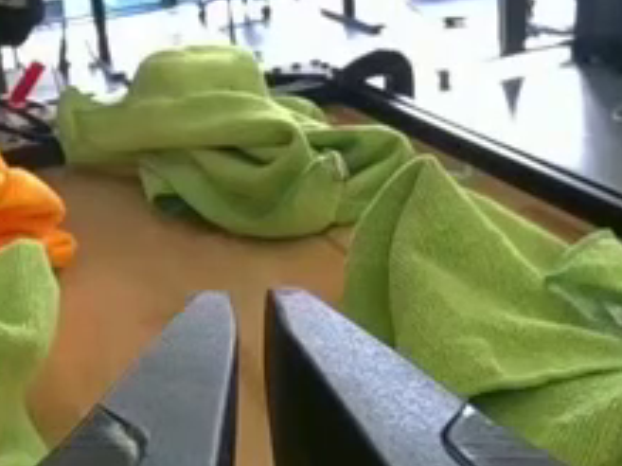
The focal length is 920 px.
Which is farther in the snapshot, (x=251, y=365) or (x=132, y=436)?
(x=251, y=365)

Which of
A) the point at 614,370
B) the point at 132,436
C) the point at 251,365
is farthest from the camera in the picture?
the point at 251,365

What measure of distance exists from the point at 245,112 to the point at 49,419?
0.810 feet

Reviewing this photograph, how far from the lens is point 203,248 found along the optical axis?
57.2cm

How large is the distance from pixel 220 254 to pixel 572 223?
207mm

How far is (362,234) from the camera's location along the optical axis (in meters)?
0.449

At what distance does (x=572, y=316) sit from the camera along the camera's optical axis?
0.410 meters

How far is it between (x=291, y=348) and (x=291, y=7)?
462.2cm

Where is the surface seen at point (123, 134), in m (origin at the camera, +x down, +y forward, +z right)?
(-0.070, 0.645, -0.135)

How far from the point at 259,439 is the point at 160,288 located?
0.506ft

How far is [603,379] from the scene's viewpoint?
0.363m

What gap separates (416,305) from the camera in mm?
388

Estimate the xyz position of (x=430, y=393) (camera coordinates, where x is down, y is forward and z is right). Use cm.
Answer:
(1.4, 8.1, 1.0)

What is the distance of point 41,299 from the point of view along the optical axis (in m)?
0.368

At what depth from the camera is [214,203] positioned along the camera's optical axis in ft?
1.913

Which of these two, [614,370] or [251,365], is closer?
[614,370]

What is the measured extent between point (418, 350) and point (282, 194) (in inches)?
8.51

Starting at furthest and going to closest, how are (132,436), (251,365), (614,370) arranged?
(251,365) > (614,370) > (132,436)

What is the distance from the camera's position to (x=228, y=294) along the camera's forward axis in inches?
20.24

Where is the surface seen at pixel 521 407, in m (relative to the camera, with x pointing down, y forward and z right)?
(0.062, 0.347, 0.073)

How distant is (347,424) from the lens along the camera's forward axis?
0.077 metres

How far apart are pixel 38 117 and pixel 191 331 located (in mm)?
705
